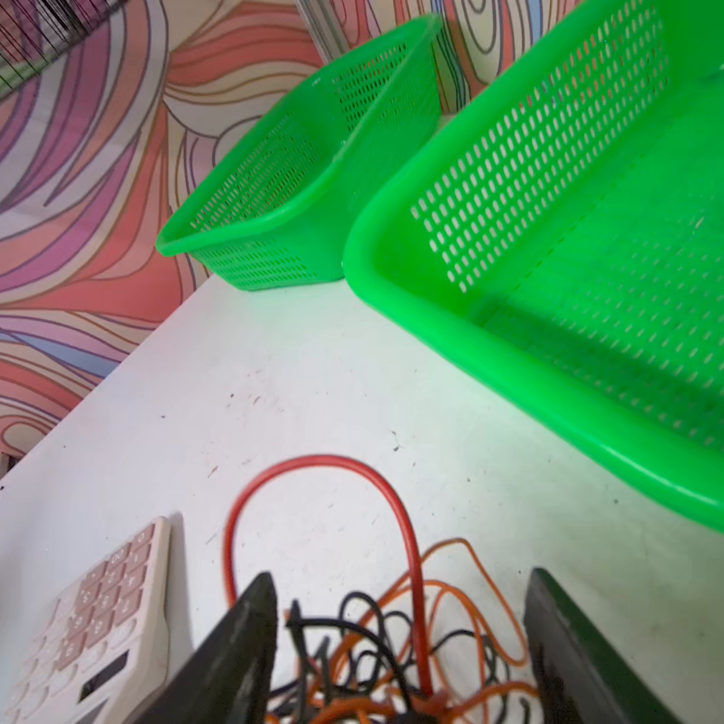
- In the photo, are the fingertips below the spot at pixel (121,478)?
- Yes.
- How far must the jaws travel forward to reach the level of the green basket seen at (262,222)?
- The green basket seen at (262,222): 11.0 in.
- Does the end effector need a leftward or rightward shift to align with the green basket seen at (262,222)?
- Left, judging by the image.
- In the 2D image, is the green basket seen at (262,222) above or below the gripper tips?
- The green basket seen at (262,222) appears above the gripper tips in the 2D image.
